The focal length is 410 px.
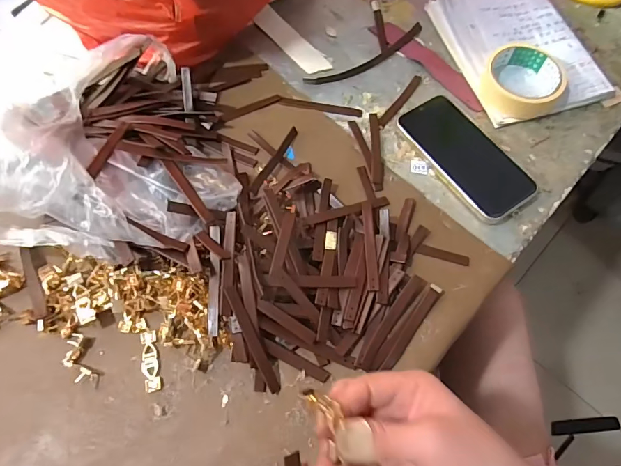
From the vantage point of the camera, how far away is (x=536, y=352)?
46.17 inches

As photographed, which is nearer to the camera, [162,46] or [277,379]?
[277,379]

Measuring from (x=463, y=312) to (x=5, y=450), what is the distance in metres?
0.393

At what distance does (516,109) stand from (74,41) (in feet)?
1.742

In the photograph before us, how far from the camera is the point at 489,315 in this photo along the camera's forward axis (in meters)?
0.540

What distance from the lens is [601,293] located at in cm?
113.0

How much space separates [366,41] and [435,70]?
0.311 feet

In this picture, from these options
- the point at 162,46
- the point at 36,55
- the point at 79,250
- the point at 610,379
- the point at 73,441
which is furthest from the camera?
the point at 610,379

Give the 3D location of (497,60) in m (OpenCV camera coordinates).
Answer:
(0.229, -0.209, 0.496)

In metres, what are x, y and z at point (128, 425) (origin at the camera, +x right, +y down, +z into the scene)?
(-0.145, 0.155, 0.336)

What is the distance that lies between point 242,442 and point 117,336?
0.467ft

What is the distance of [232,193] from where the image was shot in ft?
1.286

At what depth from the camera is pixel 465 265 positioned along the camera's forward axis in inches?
15.41

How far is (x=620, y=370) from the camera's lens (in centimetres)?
104.6

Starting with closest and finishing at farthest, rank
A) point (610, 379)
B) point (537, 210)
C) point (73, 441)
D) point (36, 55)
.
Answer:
point (73, 441), point (537, 210), point (36, 55), point (610, 379)

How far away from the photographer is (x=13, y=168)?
1.044 feet

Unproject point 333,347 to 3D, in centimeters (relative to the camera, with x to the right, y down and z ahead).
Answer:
(2.1, 9.9, 35.2)

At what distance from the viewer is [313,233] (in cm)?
40.1

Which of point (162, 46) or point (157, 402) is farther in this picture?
point (162, 46)

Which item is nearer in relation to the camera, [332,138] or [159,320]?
[159,320]

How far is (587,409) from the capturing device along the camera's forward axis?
95.5 cm

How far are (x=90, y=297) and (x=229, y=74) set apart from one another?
0.296 m

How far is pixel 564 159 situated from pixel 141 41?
46.8 cm
